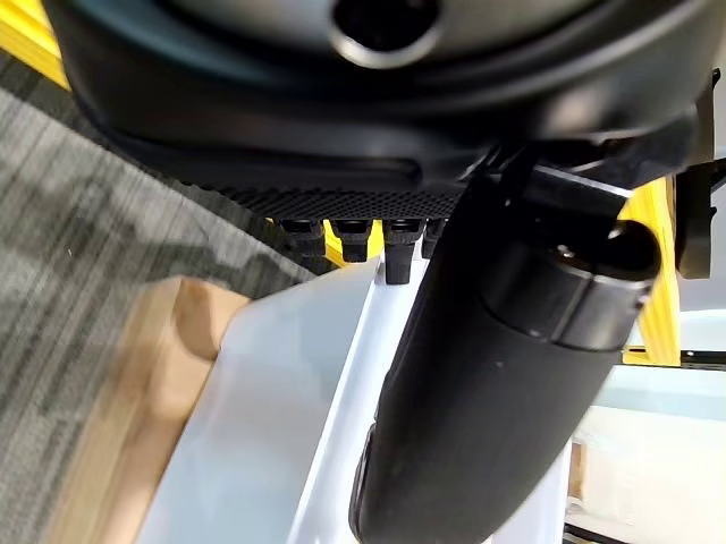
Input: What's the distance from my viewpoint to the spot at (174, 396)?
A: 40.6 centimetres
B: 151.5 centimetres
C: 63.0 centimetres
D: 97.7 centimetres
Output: A
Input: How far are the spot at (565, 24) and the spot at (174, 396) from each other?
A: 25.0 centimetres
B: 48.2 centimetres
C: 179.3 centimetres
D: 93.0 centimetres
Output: B
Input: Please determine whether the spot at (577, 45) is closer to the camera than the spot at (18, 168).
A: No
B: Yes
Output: B
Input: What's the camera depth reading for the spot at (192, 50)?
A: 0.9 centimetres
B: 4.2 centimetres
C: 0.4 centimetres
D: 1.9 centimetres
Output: B
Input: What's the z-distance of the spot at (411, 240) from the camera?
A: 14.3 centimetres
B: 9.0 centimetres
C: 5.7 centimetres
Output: A
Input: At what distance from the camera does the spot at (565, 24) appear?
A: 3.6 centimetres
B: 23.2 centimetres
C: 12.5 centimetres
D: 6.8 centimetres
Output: A
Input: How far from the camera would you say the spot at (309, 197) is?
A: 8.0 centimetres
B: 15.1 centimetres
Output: A
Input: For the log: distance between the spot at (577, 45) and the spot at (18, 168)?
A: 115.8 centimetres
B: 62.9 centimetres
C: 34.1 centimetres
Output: B
